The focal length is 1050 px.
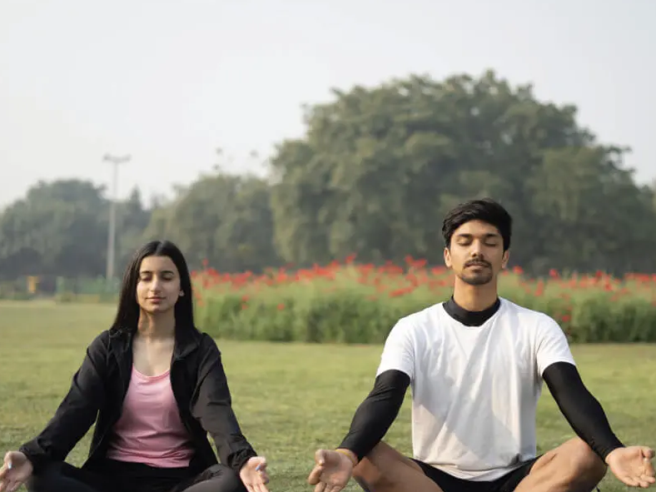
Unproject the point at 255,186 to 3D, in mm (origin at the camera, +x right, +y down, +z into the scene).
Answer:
(-3677, -3022, 54030)

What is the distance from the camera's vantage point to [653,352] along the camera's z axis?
1553 cm

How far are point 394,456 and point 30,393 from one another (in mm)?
6442

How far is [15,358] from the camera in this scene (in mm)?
13287

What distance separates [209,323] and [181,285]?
14.9 metres

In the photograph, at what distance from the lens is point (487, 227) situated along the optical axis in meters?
3.95

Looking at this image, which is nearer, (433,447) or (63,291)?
(433,447)

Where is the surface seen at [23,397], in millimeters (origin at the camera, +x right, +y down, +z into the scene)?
(-2633, 1313, 9183)

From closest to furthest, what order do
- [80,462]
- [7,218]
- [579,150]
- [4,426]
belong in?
1. [80,462]
2. [4,426]
3. [579,150]
4. [7,218]

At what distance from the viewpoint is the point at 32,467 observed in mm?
3815

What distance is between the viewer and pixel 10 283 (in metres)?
60.6

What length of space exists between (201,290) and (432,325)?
1622 centimetres

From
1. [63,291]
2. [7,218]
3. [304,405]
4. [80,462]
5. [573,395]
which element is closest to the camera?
[573,395]

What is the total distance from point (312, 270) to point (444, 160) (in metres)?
23.6

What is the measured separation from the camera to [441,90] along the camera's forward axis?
44649 millimetres

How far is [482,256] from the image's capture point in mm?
3920

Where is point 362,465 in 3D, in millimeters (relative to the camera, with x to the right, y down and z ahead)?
(123, 782, 3723)

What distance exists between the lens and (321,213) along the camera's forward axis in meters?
41.9

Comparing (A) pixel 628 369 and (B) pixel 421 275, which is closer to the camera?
(A) pixel 628 369

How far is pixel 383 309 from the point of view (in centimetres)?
1730

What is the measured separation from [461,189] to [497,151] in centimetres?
287

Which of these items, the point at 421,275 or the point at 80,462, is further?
the point at 421,275

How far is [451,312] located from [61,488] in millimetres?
1582
